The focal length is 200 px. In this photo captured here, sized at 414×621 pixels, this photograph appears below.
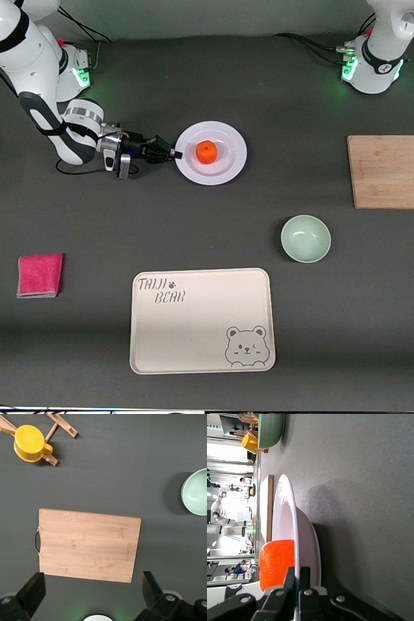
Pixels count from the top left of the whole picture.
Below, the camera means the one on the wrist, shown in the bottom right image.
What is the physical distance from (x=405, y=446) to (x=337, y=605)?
0.091 m

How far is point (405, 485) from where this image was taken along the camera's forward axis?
0.329 ft

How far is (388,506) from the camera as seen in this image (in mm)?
112

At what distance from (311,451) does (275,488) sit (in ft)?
1.183

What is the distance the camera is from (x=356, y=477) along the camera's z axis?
146 millimetres

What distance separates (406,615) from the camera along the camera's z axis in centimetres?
9.9

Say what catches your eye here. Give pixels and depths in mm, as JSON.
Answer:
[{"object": "orange", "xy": [276, 562], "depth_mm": 196}]

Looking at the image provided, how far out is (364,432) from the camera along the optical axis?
136 mm

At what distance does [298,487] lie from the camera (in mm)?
311

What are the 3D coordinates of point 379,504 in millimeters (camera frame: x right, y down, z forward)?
(42, -8, 119)

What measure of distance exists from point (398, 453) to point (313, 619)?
95mm

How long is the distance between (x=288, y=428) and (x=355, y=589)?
0.363 meters

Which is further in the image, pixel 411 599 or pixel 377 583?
pixel 377 583

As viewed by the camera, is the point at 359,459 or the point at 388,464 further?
the point at 359,459

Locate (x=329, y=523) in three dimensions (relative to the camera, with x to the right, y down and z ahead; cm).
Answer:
(1.8, 0.5, 19.3)

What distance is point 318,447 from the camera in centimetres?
22.7

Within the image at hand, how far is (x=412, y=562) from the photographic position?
9.5cm
